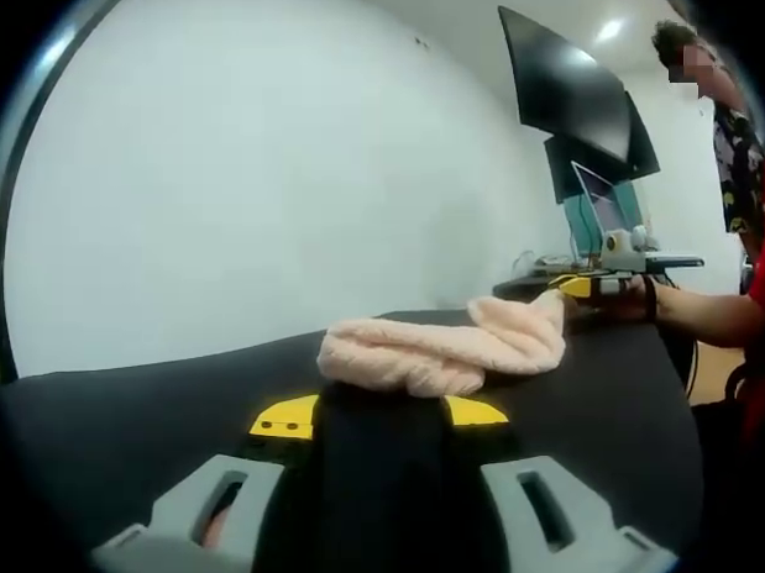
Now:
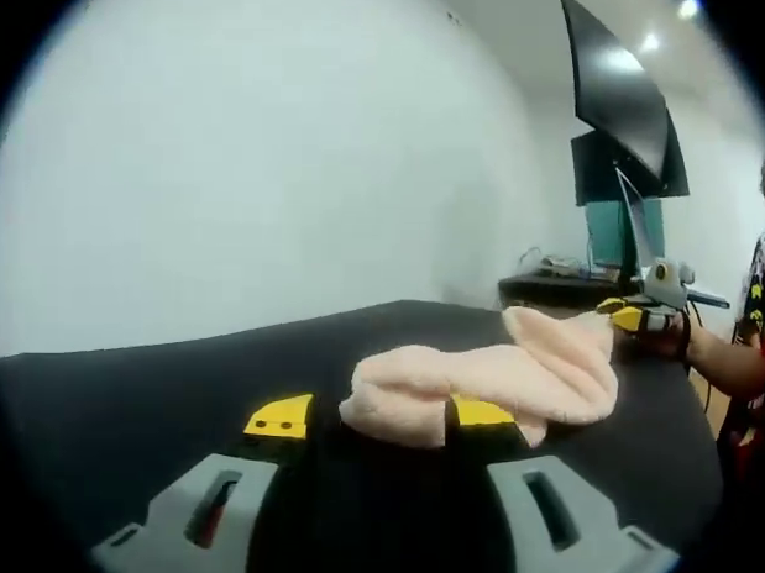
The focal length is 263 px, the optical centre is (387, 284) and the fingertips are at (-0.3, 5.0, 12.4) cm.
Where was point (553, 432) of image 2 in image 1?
[495, 379]
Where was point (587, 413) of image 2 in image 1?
[525, 364]
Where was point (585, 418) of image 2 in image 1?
[521, 367]
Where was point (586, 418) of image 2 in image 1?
[522, 367]
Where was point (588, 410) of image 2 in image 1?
[527, 362]
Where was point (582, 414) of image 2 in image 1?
[519, 365]
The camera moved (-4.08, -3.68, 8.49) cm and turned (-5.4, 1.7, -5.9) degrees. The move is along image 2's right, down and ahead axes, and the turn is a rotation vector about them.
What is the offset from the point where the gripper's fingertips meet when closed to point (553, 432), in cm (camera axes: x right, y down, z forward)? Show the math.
Match in image 1: (495, 379)
Lens distortion: too large to triangulate
Depth by eye ≈ 15.0 cm
Right of the camera ≈ 12.9 cm
Down from the camera ≈ 11.6 cm
From the fingertips = (right, down, depth) - fingertips = (12.9, 11.6, 15.0) - (-0.3, 5.0, 12.4) = (13.2, 6.6, 2.6) cm
Would the fingertips close on that exact spot? no
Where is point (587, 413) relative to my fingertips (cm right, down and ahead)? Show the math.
Match in image 1: (525, 364)
Lens distortion: too large to triangulate
Depth by eye ≈ 14.2 cm
Right of the camera ≈ 15.7 cm
Down from the camera ≈ 10.1 cm
From the fingertips = (right, down, depth) - fingertips = (15.7, 10.1, 14.2) - (-0.3, 5.0, 12.4) = (16.0, 5.1, 1.8) cm
Would the fingertips close on that exact spot? no
